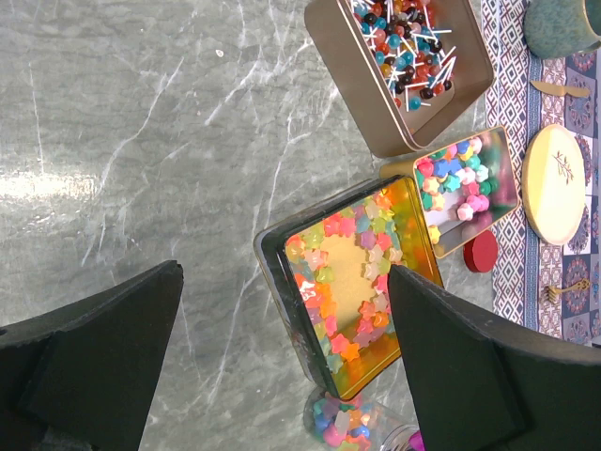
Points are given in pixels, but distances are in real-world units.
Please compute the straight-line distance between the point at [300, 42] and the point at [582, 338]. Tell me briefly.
Looks like 0.771 meters.
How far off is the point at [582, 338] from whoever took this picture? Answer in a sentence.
The depth is 0.715 meters.
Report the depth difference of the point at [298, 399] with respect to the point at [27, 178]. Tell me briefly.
0.119 meters, approximately.
